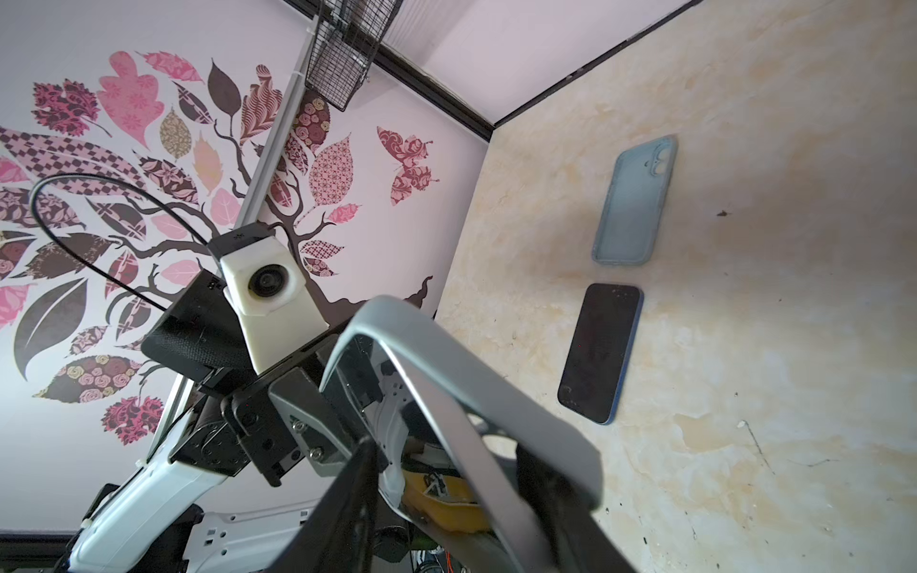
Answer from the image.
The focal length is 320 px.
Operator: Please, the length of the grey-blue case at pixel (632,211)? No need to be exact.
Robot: 15 centimetres
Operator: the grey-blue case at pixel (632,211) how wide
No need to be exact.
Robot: 7 centimetres
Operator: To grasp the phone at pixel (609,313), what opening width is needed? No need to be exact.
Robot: 7 centimetres
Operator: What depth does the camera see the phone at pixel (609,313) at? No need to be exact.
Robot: 37 centimetres
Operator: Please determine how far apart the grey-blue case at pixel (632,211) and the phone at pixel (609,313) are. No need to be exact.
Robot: 13 centimetres
